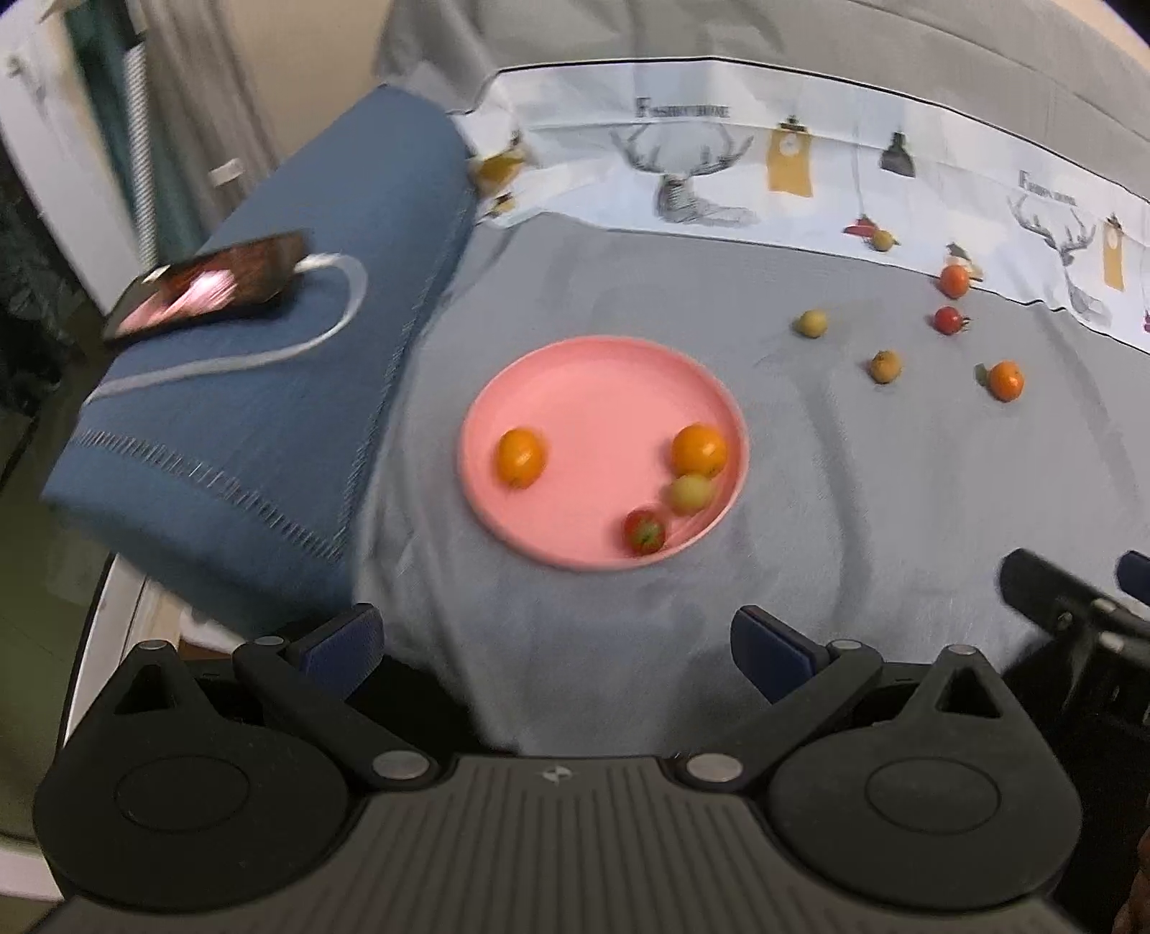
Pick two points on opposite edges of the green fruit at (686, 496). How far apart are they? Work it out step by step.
Actual size ~ 3.3 cm
Opposite edges: (670, 508), (710, 480)
Size in the image = sqrt((710 - 670)**2 + (508 - 480)**2) = 49 px
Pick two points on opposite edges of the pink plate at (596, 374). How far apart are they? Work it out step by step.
Actual size ~ 20.1 cm
Opposite edges: (458, 454), (745, 454)
Size in the image = 745 - 458 = 287 px
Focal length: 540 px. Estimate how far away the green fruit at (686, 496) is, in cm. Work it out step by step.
Depth = focal length * actual size / size in the image = 540 * 3.3 / 49 = 36.4 cm
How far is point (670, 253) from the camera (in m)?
0.530
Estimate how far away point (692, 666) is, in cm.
30.1
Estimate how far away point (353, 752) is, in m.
0.061
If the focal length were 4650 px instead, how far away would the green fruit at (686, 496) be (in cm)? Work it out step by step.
Depth = focal length * actual size / size in the image = 4650 * 3.3 / 49 = 313.2 cm
